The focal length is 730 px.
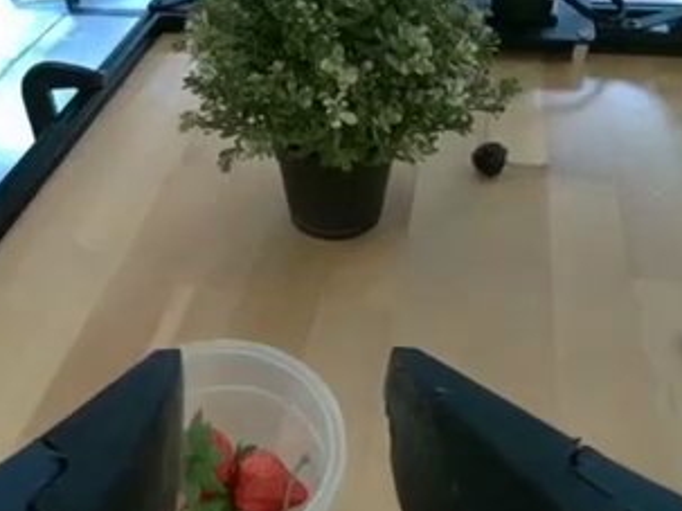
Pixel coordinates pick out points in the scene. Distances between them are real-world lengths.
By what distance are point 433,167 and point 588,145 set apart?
124mm

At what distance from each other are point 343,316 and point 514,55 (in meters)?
0.374

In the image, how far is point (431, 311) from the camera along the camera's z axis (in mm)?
461

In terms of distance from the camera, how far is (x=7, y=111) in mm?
2234

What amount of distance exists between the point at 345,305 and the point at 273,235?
0.084 m

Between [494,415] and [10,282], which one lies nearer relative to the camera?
[494,415]

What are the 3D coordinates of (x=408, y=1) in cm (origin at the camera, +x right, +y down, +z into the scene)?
(3.3, -13.2, 38.6)

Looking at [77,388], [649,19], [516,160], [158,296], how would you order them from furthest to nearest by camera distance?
[649,19] → [516,160] → [158,296] → [77,388]

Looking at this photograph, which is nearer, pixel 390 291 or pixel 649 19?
pixel 390 291

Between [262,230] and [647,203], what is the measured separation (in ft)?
0.879

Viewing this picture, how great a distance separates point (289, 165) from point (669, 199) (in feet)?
0.888

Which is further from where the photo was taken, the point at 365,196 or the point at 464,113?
the point at 365,196

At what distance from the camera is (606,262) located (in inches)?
19.63

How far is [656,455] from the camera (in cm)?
39.0

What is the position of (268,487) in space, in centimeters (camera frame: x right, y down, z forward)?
(-3.4, 10.6, 33.3)

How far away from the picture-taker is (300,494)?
341 millimetres

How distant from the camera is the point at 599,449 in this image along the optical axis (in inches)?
15.41

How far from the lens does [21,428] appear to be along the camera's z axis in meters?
0.384

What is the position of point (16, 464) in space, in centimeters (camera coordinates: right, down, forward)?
(-3.0, 2.0, 6.4)

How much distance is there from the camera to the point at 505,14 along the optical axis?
28.12 inches

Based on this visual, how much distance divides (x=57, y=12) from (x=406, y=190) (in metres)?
2.705

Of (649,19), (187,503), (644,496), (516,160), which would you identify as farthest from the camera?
(649,19)

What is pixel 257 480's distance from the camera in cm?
33.3
